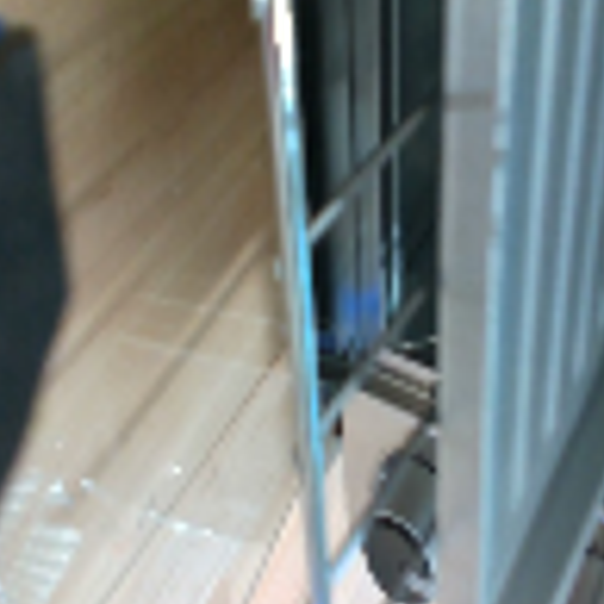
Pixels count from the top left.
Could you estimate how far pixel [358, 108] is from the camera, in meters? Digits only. 0.245
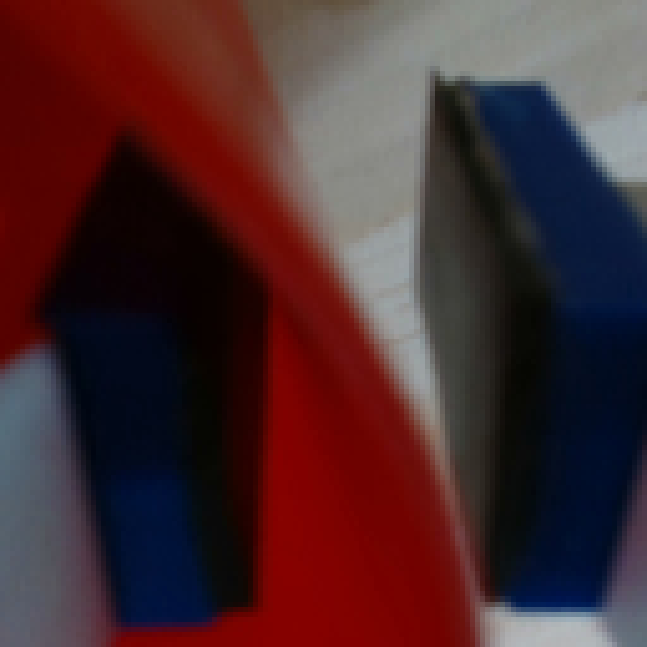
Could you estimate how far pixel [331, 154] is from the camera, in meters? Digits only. 0.104
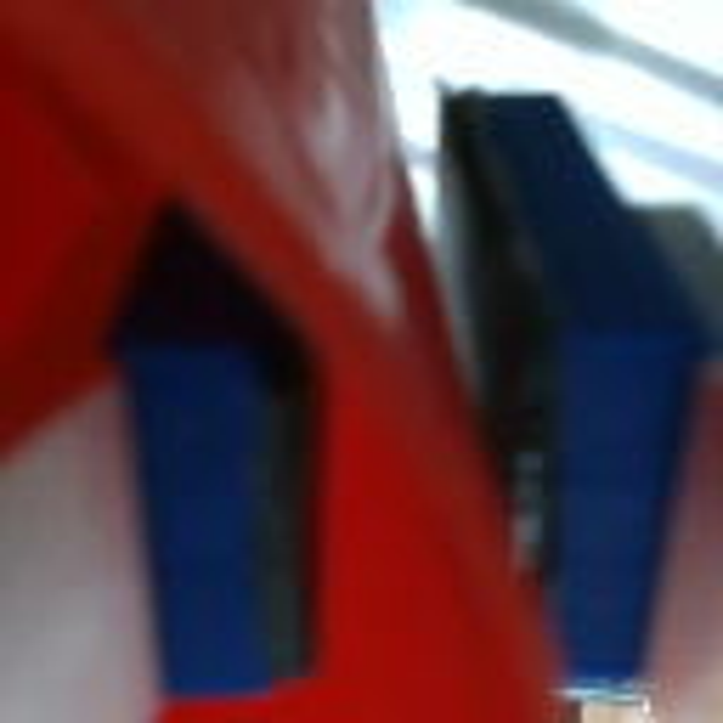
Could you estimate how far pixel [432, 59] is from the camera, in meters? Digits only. 0.210
